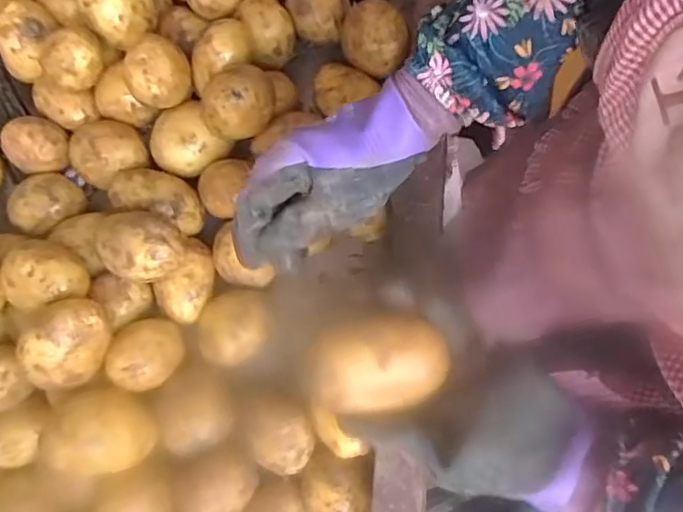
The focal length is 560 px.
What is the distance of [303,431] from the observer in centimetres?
42.3

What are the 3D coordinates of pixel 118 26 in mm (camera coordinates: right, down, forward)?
(-185, -193, 511)

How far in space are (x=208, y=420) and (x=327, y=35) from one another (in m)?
0.362

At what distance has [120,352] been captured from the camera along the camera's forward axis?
1.424ft

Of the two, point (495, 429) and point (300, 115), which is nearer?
point (495, 429)

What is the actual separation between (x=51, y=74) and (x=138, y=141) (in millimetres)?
94

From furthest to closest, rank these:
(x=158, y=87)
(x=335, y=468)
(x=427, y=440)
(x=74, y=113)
(x=74, y=113)
(x=158, y=87)
(x=335, y=468)
(x=427, y=440)

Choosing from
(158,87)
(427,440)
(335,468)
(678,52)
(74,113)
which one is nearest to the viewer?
(678,52)

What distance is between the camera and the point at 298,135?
335mm

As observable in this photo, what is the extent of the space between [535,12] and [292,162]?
152 mm

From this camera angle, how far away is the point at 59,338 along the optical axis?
40.7 centimetres

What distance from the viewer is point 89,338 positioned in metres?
0.418

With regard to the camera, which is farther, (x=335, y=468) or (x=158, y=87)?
(x=158, y=87)

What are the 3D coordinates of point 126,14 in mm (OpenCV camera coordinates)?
(-177, -202, 508)

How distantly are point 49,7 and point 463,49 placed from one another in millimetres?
450

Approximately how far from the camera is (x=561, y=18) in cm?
28.8

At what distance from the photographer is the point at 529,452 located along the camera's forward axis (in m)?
0.275

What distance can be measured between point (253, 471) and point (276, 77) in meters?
0.332

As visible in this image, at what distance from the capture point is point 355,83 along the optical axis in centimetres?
50.9

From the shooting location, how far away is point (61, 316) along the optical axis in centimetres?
41.3

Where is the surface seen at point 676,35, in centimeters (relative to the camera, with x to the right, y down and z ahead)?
(11.4, -7.5, 18.6)

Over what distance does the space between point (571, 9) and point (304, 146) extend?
0.158 meters

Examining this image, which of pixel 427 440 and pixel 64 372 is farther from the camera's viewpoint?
pixel 64 372
